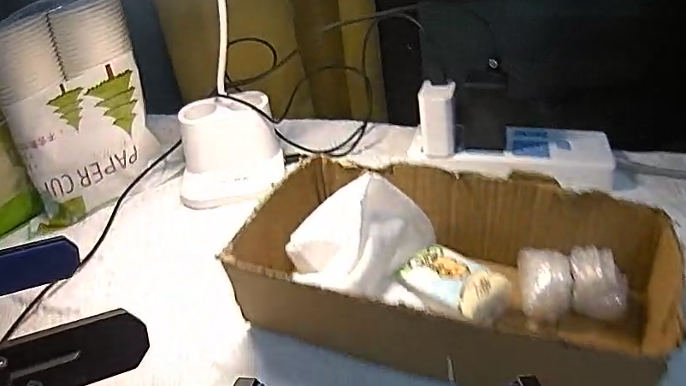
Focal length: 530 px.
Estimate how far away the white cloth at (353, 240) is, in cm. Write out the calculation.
Actual size: about 6.7 cm
Endpoints: (318, 205), (392, 279)
Size in the image = sqrt((392 - 318)^2 + (279 - 205)^2) = 105 px
Distance = focal length * actual size / size in the image = 530 * 6.7 / 105 = 33.8 cm
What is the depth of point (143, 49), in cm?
62.0
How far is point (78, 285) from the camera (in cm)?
39.2
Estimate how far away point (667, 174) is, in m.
0.46
